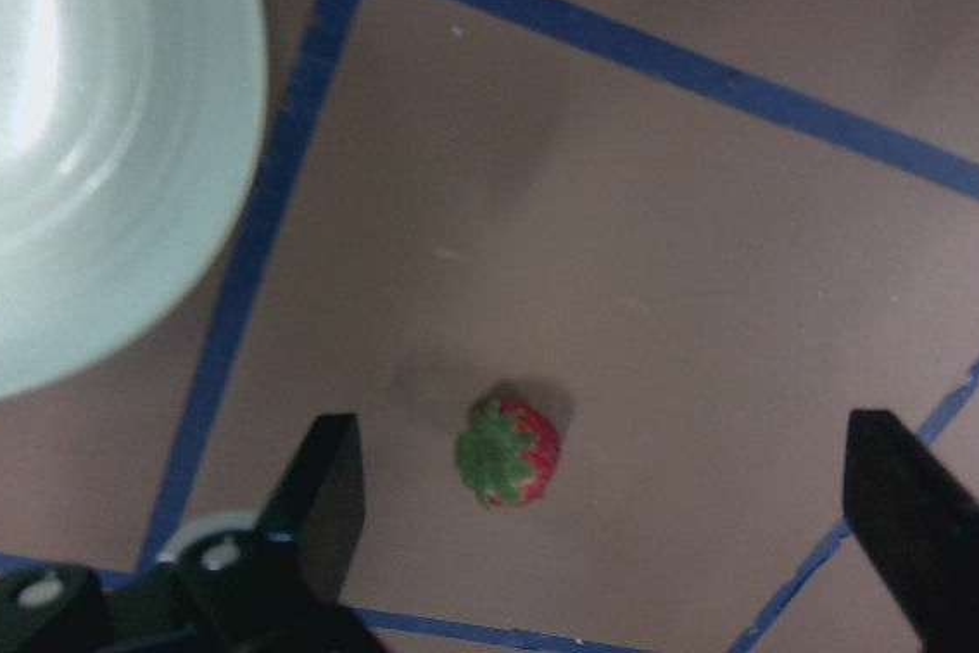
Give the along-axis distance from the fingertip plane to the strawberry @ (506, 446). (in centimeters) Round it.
7
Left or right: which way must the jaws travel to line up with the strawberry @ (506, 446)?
left
